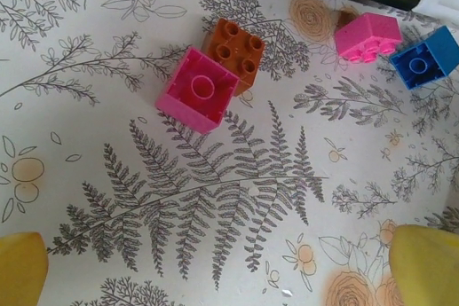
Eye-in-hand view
[request] Give me the fingertip distance to the magenta brick at (372,35). Round it.
[reply] Distance is 20 cm.
[request] Distance from the end of the fingers to the orange-brown brick at (236,49), please. Round it.
[reply] That's about 13 cm.
[request] For this image, determine the depth of the pink brick at (196,95). Round it.
[reply] Close to 17 cm.
[request] Is the closest approach of the TCP's axis to the pink brick at (196,95) within 3 cm? (Y/N)
[reply] Y.
